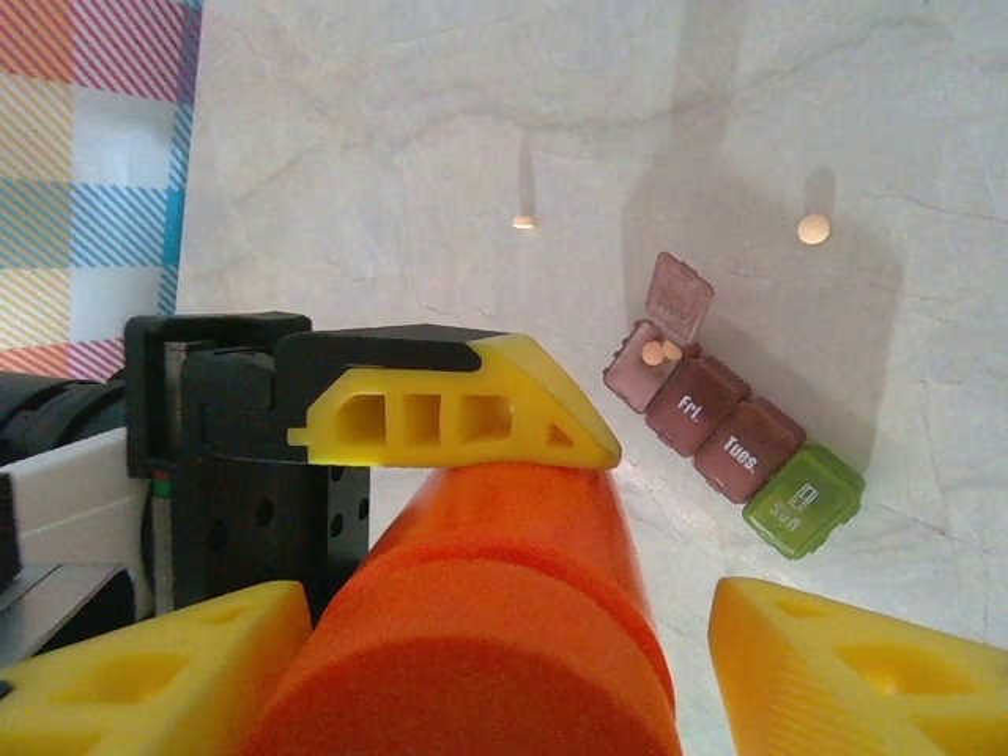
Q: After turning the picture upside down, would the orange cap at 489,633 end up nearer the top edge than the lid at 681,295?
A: yes
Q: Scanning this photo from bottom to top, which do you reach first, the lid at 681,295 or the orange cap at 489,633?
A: the orange cap
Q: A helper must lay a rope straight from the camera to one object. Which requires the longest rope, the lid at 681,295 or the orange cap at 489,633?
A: the lid
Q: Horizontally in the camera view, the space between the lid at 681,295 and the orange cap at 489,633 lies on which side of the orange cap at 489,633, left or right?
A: right
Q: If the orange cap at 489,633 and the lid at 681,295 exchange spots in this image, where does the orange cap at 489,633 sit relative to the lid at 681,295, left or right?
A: right
